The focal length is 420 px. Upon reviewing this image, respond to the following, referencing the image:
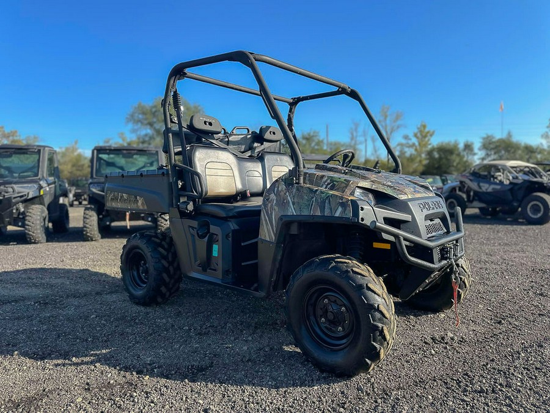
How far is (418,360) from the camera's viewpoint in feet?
9.89

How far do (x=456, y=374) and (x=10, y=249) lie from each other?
8.16 meters

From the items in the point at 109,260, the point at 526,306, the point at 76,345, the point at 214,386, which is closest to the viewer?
the point at 214,386

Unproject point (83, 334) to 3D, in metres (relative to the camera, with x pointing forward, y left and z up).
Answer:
(3.59, 1.64, -1.10)

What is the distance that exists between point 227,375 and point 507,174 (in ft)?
39.0

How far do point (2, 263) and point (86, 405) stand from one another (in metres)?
5.14

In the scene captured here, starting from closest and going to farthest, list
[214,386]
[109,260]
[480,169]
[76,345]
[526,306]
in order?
1. [214,386]
2. [76,345]
3. [526,306]
4. [109,260]
5. [480,169]

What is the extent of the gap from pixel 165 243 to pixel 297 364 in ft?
6.60

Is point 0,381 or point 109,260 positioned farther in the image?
point 109,260

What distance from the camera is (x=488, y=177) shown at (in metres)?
12.5

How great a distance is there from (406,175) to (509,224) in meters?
9.37

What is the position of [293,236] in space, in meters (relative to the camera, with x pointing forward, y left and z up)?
(3.25, -0.14, -0.23)

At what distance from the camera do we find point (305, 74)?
3.77 metres

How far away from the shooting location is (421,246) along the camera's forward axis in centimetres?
292

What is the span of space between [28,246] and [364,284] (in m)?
7.94

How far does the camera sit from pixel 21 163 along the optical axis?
9.27 m

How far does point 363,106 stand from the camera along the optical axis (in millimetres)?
4340

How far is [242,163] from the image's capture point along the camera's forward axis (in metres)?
4.50

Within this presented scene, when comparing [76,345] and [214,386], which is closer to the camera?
[214,386]

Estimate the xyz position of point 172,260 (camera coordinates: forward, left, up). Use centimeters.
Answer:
(429, 106, -56)

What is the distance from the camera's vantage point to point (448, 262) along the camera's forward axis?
302 cm

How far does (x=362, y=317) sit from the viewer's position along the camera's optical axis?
8.55 feet

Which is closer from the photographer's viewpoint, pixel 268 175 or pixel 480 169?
pixel 268 175
